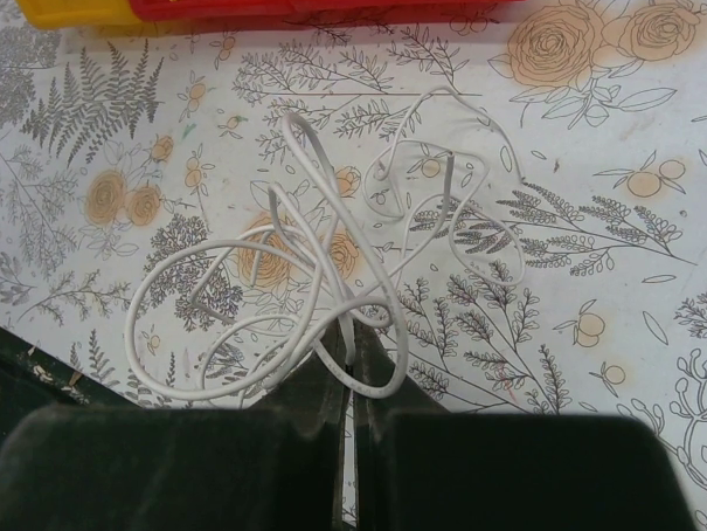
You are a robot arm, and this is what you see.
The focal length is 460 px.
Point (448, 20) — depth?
0.233 meters, roughly.

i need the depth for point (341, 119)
I'd say 0.248 meters.

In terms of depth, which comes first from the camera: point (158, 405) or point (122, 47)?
Point (158, 405) is in front.

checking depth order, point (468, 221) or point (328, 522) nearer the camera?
Point (328, 522), I think.

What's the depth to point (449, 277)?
Its depth is about 0.207 meters.

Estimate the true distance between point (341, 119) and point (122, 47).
Roughly 0.210 meters in a straight line.

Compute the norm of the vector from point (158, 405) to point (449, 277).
About 0.181 meters apart.

